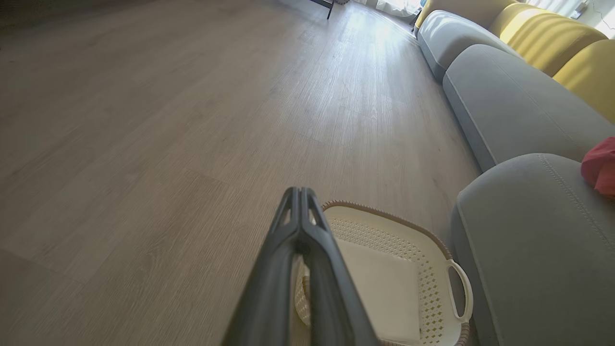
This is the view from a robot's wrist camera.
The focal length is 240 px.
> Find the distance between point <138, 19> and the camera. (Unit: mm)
1152 mm
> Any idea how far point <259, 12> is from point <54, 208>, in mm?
1793 mm
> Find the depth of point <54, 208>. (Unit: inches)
18.5 in
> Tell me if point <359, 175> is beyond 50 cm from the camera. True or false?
True
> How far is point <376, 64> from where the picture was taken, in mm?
1675 mm
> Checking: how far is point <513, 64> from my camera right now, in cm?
114.5 cm
